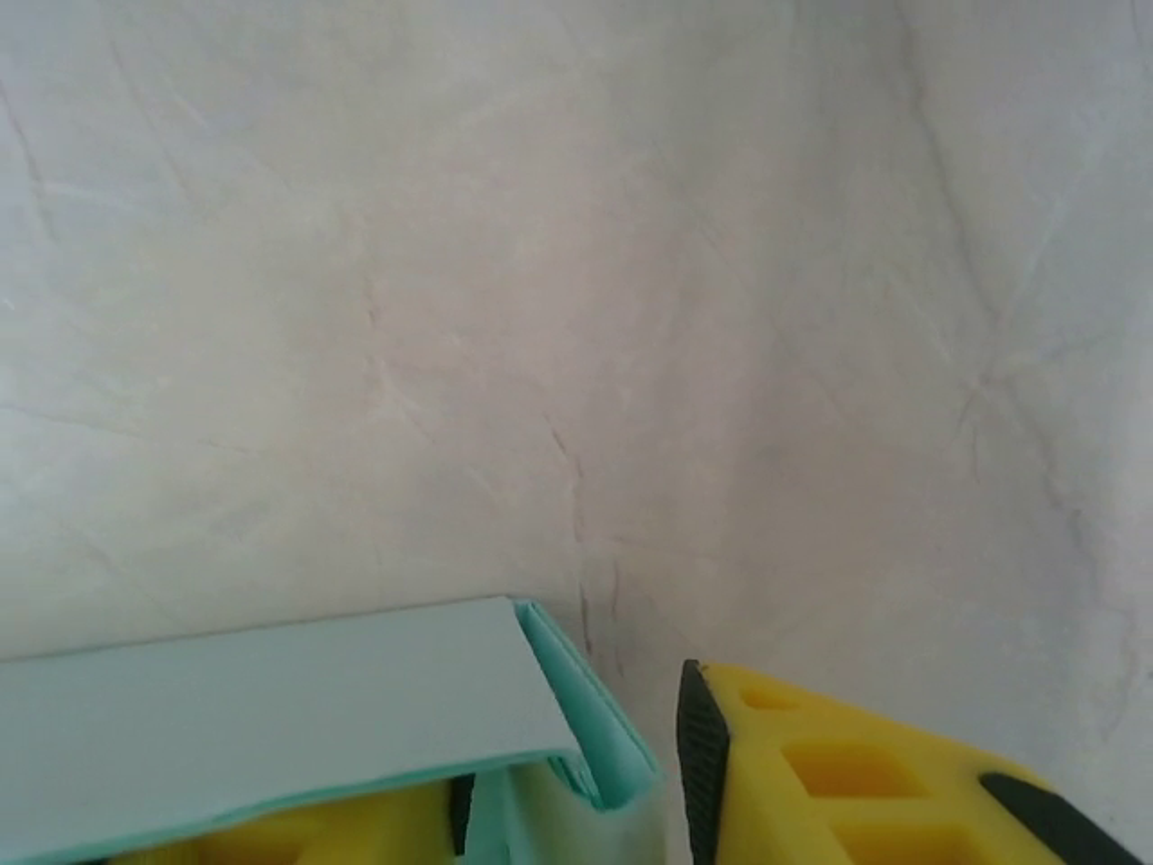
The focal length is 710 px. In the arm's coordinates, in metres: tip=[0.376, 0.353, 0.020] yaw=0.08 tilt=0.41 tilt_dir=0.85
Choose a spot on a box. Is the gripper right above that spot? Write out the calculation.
Box: pixel (271, 712)
Spot straight below the gripper: (579, 702)
Offset right in the image ≈ -0.036 m
Offset up in the image ≈ 0.011 m
Image right, in the arm's axes = (cos(yaw), sin(yaw)) = (cos(0.08), sin(0.08)) = (0.997, 0.080)
Image up, in the arm's axes = (-sin(yaw), cos(yaw)) = (-0.080, 0.997)
Move = offset right × image right + offset up × image up = -0.036 × (0.997, 0.080) + 0.011 × (-0.080, 0.997) = (-0.037, 0.008) m
Target = tip + move = (0.376, 0.353) + (-0.037, 0.008) = (0.339, 0.361) m
Length of the move = √((-0.037)² + 0.008²) = 0.038 m
Lined up (within 0.02 m)? 0.038 ≥ 0.02, so no
